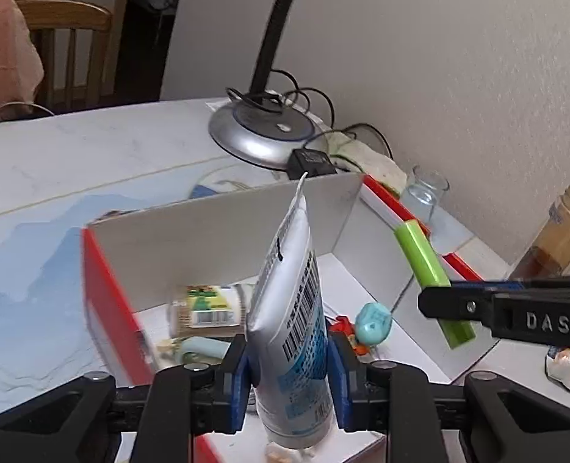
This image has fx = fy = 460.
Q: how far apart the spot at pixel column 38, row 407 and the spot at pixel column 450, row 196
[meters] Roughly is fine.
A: 0.75 m
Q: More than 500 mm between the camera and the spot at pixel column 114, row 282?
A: nope
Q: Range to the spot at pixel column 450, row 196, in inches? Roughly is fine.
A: 29 in
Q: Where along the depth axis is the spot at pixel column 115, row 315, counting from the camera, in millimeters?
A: 270 mm
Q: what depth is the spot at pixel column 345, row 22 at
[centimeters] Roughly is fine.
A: 79 cm
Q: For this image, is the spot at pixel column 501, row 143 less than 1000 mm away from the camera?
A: yep
